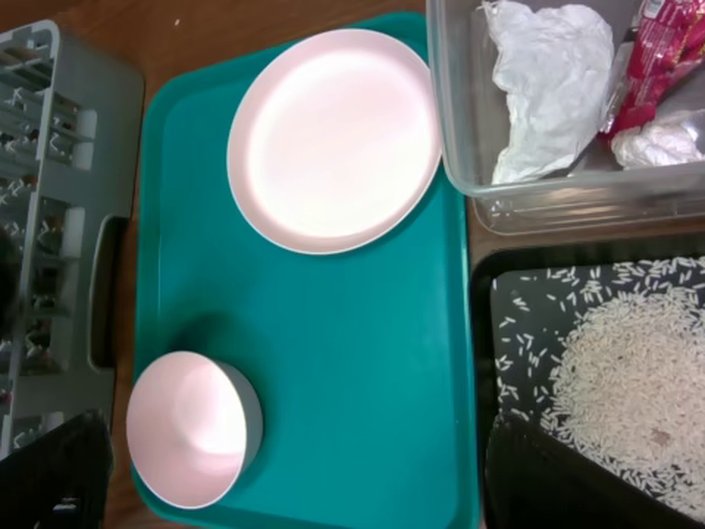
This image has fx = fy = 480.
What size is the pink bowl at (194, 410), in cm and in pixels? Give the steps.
Real size ~ 11.5 cm
Edges: (166, 501), (216, 361)
Apparent size = sqrt((216 - 166)**2 + (501 - 361)**2) = 149 px
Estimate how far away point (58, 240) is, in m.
0.438
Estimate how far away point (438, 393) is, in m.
0.340
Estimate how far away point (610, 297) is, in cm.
30.2
